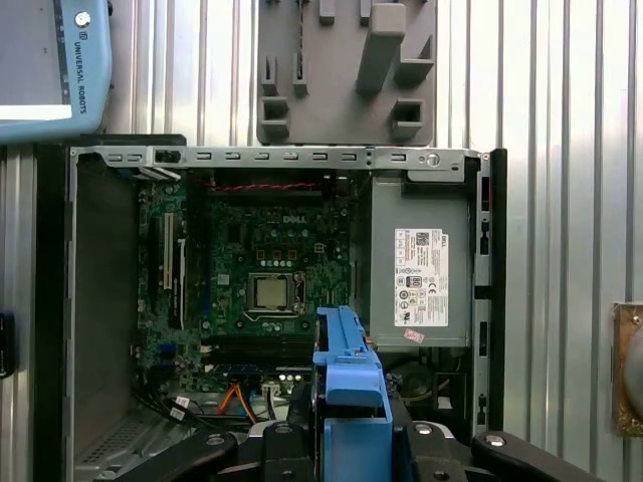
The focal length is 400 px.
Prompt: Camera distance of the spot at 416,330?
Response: Around 31.5 centimetres.

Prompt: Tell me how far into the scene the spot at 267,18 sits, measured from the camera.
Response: Around 46.5 centimetres.

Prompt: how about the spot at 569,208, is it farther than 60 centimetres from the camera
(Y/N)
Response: N.

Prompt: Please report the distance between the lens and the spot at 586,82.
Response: Around 47.1 centimetres.

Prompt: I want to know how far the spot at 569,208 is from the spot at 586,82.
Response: Around 15.2 centimetres.

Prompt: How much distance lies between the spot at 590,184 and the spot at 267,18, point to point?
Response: Around 43.2 centimetres.

